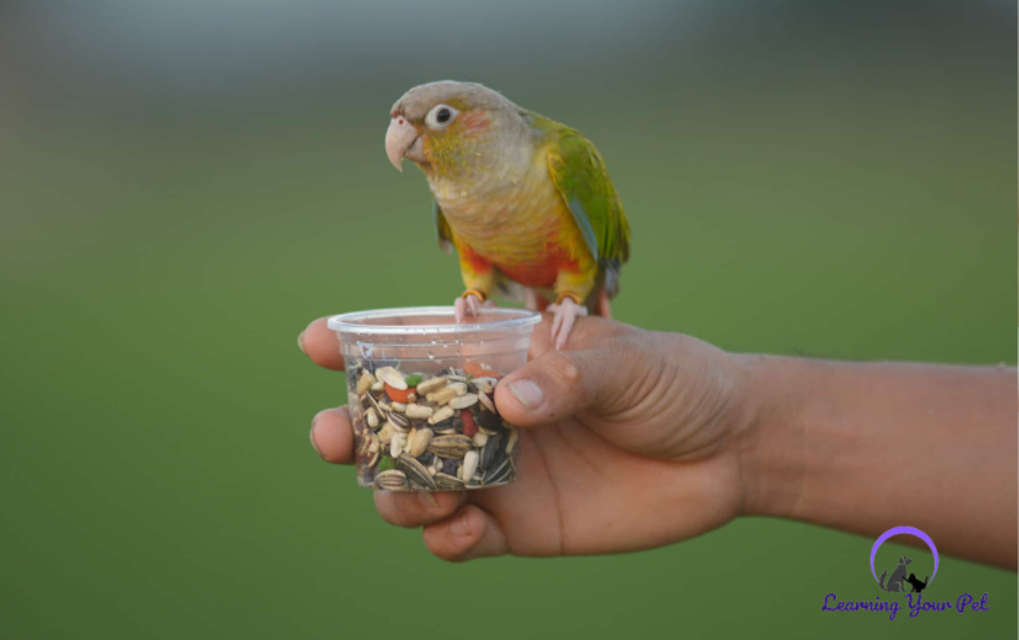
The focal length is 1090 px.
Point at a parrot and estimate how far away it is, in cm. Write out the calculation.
Location: (514, 200)
Opposite edges: (415, 89), (607, 313)
Size in pixels = √((607 - 415)² + (313 - 89)²) = 295 px
True size ≈ 11.8 cm
Depth = focal length × true size / size in pixels = 1090 × 11.8 / 295 = 43.6 cm
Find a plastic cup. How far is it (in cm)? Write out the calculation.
Location: (431, 396)
Opposite edges: (431, 307), (433, 490)
Size in pixels = √((433 - 431)² + (490 - 307)²) = 183 px
True size ≈ 5.7 cm
Depth = focal length × true size / size in pixels = 1090 × 5.7 / 183 = 34.0 cm
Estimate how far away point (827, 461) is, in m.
0.42
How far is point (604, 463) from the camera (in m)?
0.43
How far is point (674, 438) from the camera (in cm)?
40.8
